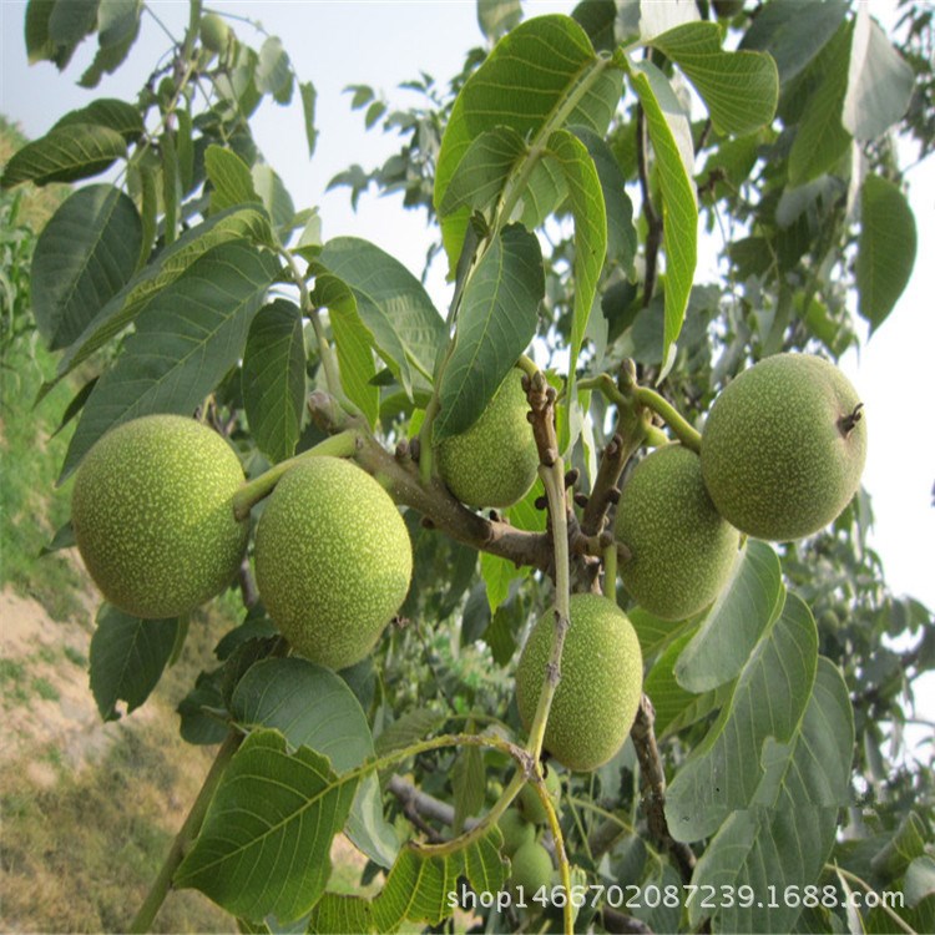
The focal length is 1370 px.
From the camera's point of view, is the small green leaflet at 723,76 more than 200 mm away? Yes
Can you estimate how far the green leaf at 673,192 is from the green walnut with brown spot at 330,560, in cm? 12.5 cm
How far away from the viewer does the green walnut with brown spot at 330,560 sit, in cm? 33.3 cm
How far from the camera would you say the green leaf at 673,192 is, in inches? 13.5 in
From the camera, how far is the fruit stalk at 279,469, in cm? 35.4 cm
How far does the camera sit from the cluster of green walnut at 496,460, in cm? 37.9 cm
